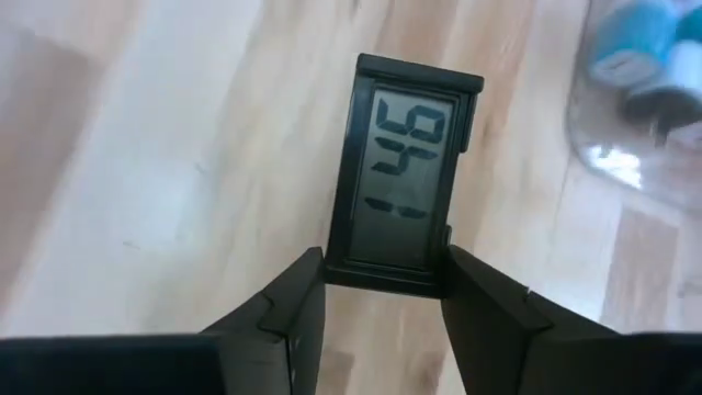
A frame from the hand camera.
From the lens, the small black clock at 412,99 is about 10 cm away.
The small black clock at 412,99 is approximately 3 cm in width.
